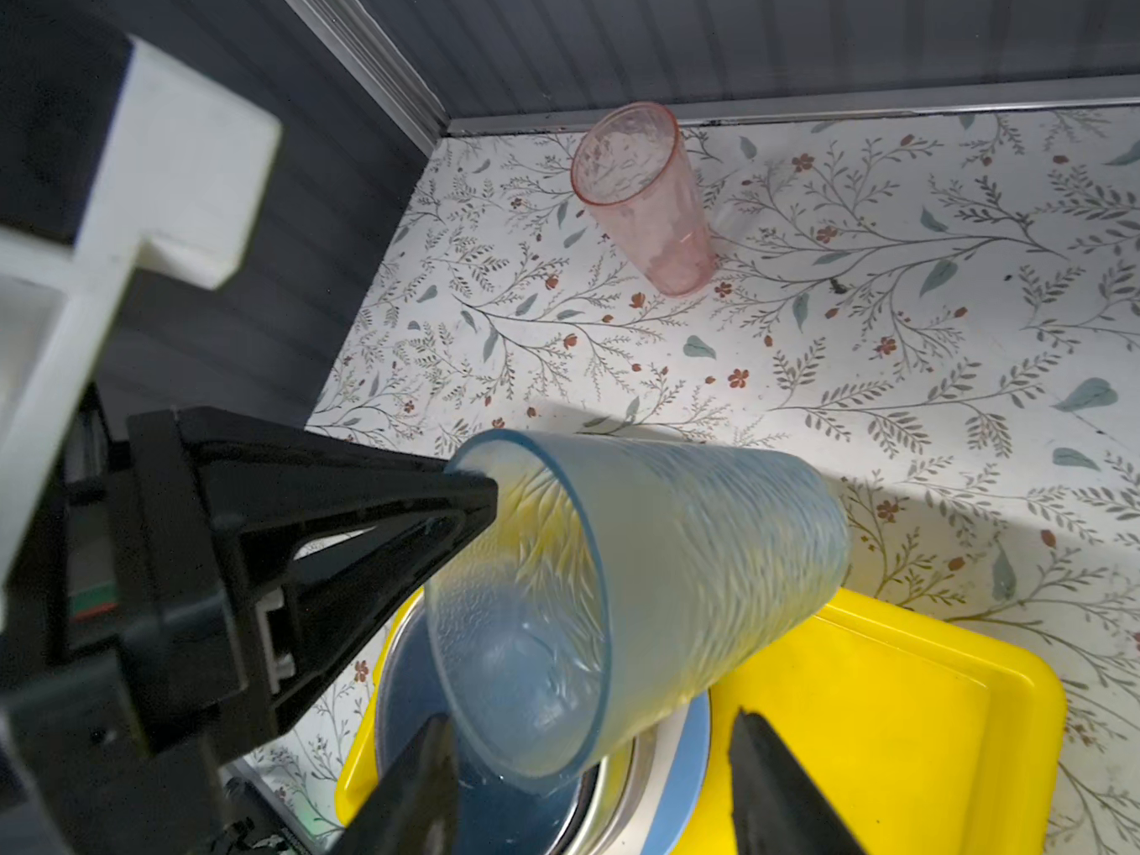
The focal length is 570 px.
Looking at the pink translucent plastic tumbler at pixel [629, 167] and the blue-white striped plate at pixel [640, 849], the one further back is the pink translucent plastic tumbler.
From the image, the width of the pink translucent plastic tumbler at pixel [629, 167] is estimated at 7.6 cm.
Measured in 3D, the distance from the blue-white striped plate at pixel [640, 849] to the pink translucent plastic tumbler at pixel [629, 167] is 43.6 cm.
